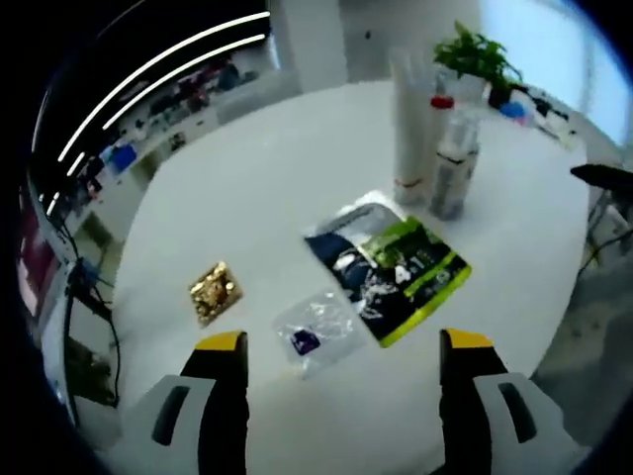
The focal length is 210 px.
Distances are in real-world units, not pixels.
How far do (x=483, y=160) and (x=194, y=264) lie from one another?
519mm

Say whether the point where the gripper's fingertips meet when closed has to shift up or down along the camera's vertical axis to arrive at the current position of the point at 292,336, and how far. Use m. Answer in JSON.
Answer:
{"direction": "down", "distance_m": 0.033}

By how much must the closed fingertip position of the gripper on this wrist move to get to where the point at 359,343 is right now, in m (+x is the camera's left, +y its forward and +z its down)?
(-0.022, 0.038, 0.034)

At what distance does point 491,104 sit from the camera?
0.58m

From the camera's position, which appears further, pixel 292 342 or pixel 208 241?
pixel 208 241

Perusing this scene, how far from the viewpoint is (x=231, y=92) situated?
31.06 inches

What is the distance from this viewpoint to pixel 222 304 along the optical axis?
0.20 m

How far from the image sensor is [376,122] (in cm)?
45.5

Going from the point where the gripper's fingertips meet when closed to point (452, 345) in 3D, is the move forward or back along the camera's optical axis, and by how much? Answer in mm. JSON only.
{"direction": "back", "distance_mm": 40}

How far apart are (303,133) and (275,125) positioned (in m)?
0.17

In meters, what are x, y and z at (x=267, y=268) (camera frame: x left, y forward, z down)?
(0.077, 0.224, 0.028)

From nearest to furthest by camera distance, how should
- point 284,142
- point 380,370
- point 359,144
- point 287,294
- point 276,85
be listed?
1. point 380,370
2. point 287,294
3. point 359,144
4. point 284,142
5. point 276,85

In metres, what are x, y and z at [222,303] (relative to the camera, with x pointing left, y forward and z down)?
(0.127, 0.202, 0.066)

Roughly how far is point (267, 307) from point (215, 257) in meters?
0.12

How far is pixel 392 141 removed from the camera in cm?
37.4

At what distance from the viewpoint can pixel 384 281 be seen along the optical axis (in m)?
0.19

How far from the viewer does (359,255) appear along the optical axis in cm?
21.3

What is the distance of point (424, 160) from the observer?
20.5 cm

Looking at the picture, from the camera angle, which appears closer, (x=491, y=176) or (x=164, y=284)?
(x=164, y=284)

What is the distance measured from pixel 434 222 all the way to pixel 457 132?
113mm

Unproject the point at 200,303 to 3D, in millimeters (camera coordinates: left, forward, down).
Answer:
(162, 204, 71)

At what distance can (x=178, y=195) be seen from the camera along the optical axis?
39.1 centimetres

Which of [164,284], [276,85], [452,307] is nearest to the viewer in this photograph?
[452,307]

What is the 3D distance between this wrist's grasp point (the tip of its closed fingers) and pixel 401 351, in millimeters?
74

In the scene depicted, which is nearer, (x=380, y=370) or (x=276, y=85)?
(x=380, y=370)

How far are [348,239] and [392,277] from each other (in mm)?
64

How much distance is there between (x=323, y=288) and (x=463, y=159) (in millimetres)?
187
